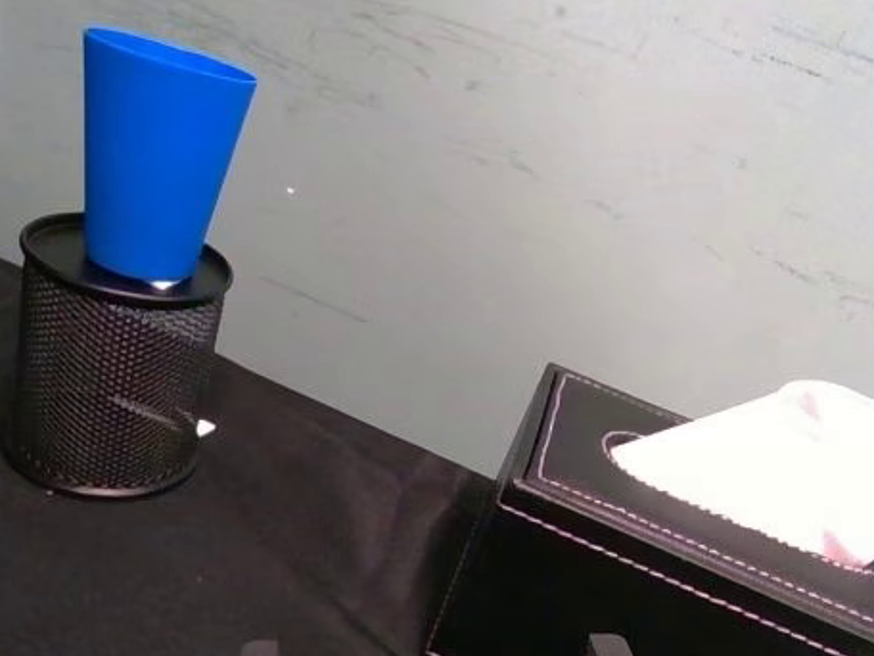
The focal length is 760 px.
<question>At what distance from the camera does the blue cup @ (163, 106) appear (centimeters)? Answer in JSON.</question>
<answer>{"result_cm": 25.9}</answer>
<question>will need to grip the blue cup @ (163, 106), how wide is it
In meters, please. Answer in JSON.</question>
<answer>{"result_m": 0.050}</answer>
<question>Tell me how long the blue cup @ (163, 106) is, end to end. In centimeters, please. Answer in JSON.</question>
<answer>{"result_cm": 9.4}</answer>
